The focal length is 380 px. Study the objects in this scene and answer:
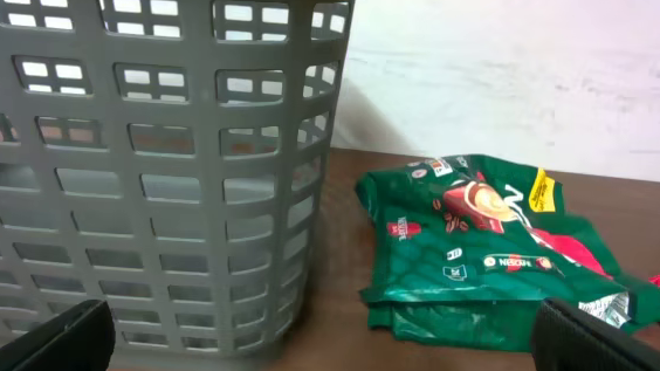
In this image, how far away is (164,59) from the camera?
13.2 centimetres

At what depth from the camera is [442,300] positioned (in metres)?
0.272

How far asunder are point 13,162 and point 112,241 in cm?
5.2

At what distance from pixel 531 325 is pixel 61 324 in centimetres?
30.2

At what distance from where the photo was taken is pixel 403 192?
38.4cm

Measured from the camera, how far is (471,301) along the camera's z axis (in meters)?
0.272

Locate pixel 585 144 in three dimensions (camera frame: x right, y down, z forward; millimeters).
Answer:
(393, -63, 584)

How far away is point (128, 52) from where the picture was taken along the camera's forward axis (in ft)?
0.426

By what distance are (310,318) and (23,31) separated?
0.263 m

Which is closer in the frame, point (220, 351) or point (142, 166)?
point (142, 166)

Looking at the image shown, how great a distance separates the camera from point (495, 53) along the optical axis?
0.531m

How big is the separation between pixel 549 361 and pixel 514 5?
53.2cm

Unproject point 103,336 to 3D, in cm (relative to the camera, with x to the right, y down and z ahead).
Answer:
(-4.9, 3.3, 8.0)

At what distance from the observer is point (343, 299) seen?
33.6cm

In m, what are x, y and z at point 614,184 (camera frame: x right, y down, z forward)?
(0.438, -0.002, 0.583)

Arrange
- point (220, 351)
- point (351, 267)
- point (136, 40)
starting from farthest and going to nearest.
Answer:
point (351, 267), point (220, 351), point (136, 40)

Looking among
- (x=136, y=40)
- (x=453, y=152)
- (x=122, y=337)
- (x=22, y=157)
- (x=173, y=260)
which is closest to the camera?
(x=122, y=337)

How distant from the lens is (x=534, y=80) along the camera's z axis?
1.786 feet

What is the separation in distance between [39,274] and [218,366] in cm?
12.3

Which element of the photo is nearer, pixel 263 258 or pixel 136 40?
pixel 136 40

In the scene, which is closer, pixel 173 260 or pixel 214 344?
pixel 173 260

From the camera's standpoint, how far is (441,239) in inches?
12.84

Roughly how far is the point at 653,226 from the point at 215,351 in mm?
543
